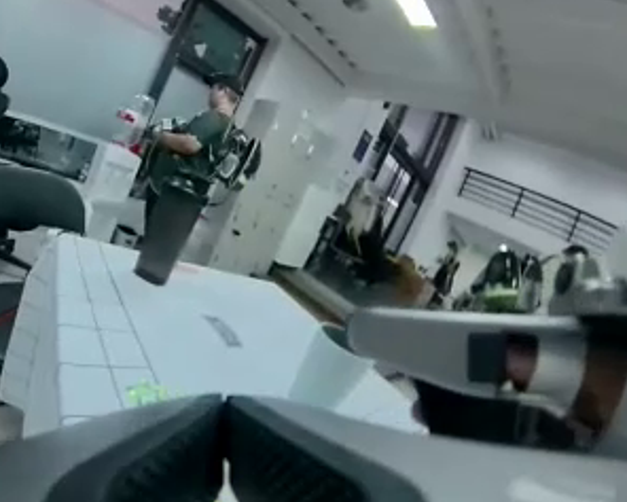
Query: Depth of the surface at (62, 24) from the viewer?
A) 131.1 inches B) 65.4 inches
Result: B
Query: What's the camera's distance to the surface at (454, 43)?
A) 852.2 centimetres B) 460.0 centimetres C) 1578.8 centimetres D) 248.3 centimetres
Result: D
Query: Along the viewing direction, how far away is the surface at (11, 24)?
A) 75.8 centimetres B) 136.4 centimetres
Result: B
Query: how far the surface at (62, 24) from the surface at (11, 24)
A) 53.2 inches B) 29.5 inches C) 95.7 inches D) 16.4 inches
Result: D
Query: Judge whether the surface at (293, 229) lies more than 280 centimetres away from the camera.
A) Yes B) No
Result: A
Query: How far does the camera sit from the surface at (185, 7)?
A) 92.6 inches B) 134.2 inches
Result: A
